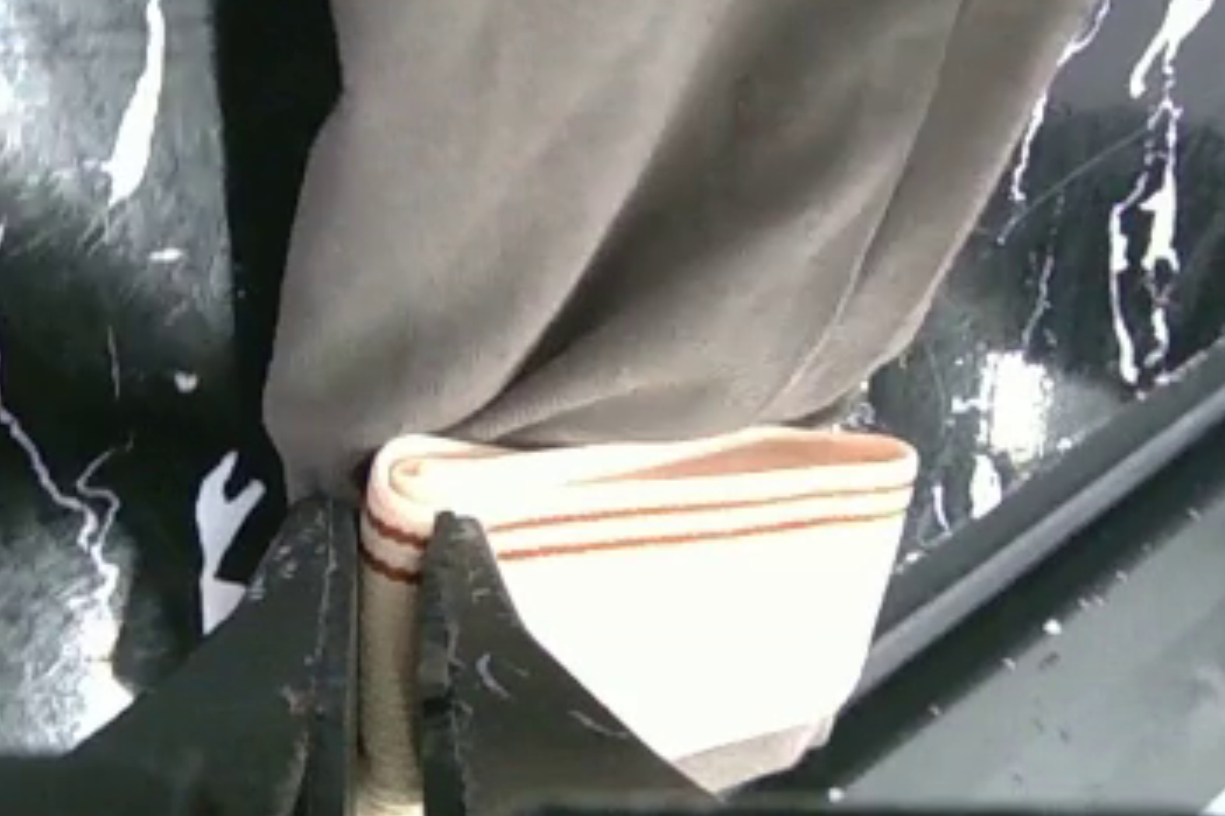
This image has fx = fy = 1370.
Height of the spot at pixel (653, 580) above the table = 2.0 cm
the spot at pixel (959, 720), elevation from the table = 0.0 cm
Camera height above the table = 11.8 cm
